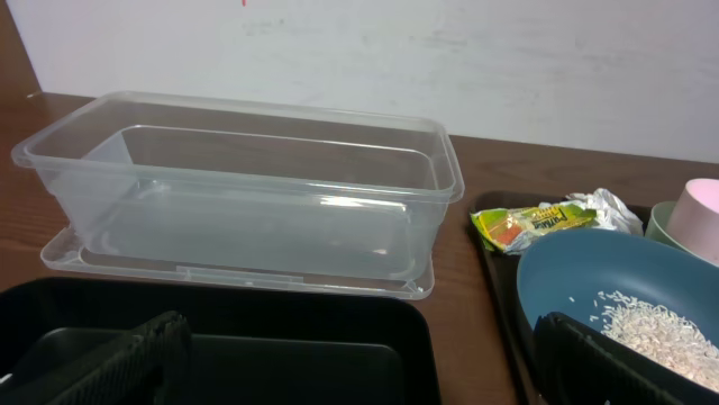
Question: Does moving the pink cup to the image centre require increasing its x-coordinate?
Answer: no

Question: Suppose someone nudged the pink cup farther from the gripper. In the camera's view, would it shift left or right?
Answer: right

